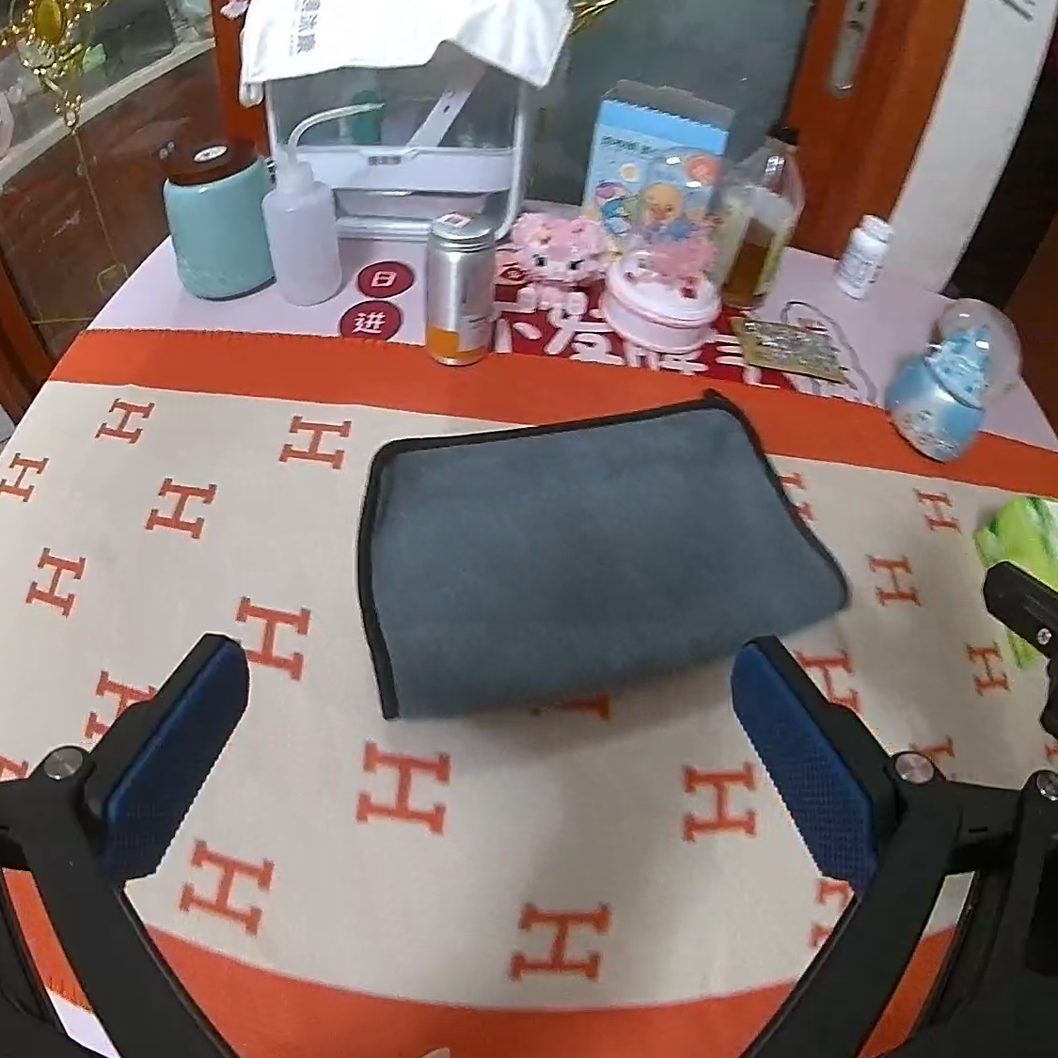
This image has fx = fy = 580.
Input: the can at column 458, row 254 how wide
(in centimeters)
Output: I'd say 5.1 cm.
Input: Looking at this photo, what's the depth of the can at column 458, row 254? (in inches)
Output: 15.1 in, roughly.
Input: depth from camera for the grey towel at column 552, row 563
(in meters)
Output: Maybe 0.343 m.
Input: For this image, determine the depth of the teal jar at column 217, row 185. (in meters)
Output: Somewhere near 0.419 m.
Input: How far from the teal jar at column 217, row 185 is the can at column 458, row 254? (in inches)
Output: About 9.3 in apart.
